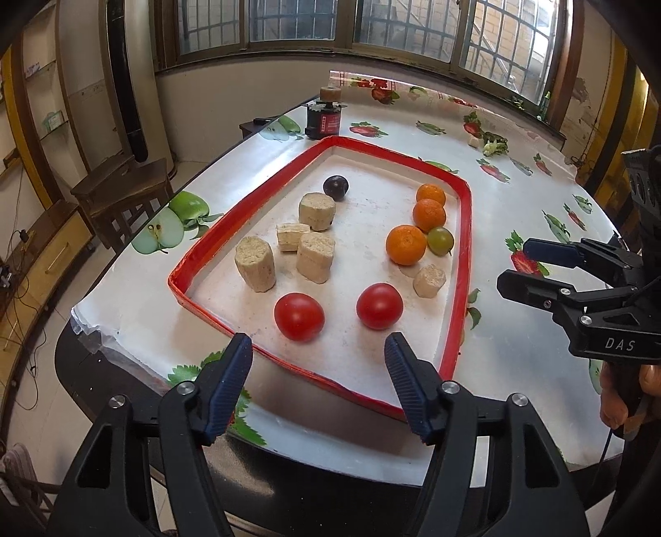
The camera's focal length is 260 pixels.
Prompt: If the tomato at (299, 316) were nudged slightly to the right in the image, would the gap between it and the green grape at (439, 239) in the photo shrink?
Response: Yes

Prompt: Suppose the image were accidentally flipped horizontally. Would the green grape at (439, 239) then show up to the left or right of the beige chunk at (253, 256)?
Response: Left

